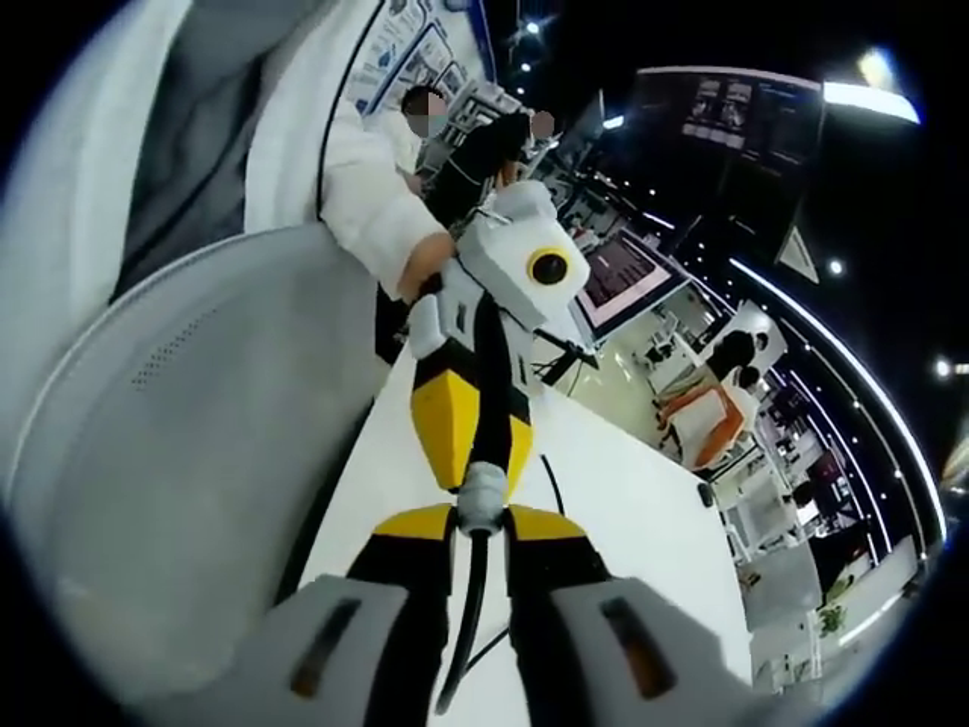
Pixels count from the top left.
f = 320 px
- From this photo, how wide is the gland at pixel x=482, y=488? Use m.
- about 0.019 metres
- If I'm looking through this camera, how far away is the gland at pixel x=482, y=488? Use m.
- about 0.120 metres
